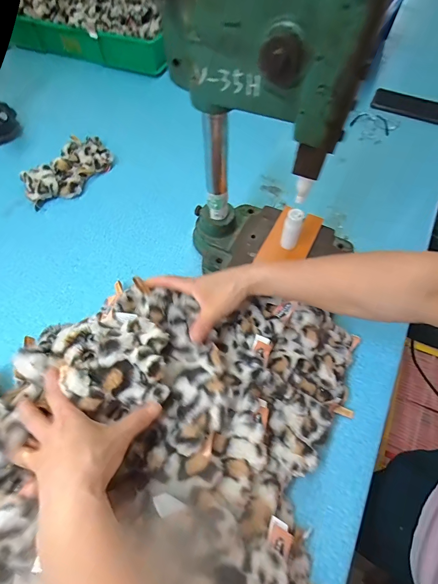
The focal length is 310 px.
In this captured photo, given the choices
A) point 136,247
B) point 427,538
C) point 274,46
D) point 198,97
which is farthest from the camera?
point 136,247

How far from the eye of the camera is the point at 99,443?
246 millimetres

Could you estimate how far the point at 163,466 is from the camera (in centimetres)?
29.1

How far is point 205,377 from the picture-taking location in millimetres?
329

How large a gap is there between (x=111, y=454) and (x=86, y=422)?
40 millimetres

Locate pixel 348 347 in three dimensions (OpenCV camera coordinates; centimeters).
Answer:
(18.6, 8.0, 43.8)

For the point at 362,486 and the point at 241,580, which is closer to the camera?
the point at 241,580

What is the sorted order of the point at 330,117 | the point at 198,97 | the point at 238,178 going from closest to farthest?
the point at 330,117, the point at 198,97, the point at 238,178

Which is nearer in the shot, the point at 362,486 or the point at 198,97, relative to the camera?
the point at 198,97

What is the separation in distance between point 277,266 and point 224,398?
155mm

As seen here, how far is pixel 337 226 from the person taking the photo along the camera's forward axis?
0.57 metres

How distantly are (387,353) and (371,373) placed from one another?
43 millimetres

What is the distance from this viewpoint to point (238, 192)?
66.2 cm

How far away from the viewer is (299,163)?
354 millimetres

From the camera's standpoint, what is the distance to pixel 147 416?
293 mm

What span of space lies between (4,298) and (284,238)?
459 mm

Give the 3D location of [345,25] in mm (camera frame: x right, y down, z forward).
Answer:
(93, -196, 224)

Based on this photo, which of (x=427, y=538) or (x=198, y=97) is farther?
(x=427, y=538)

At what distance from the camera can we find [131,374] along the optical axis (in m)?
0.30

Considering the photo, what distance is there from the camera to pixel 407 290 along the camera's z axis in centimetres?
30.3

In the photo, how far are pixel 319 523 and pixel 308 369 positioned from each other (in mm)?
172

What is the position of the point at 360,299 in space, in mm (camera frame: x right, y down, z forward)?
(150, 8, 326)

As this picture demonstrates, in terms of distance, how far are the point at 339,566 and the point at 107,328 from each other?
1.180 ft
